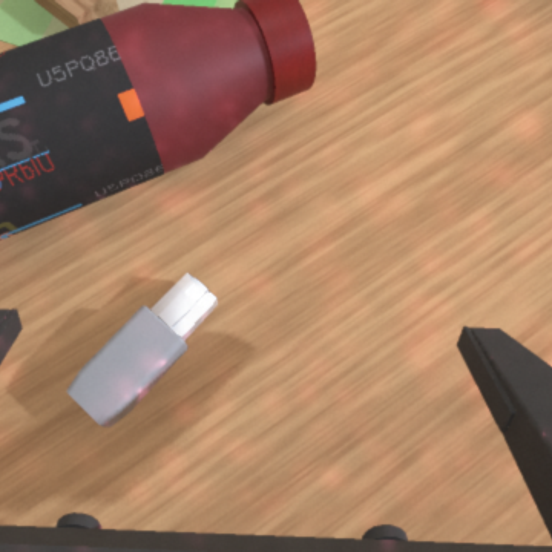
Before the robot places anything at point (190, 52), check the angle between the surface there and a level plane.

29°

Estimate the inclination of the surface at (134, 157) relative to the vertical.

16°

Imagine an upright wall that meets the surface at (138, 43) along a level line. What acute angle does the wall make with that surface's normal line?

6°

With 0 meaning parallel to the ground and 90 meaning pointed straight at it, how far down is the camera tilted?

72°

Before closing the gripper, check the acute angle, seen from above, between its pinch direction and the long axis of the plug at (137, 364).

51°

